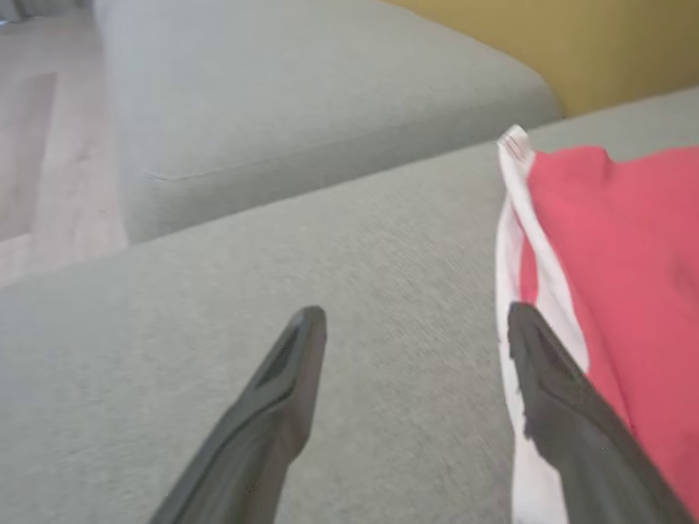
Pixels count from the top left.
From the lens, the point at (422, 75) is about 0.590 metres away.
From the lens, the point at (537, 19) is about 0.656 metres away.
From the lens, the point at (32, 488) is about 0.202 metres away.
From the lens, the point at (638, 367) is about 0.148 metres away.
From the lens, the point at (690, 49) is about 0.561 metres away.
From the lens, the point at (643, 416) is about 0.132 metres away.
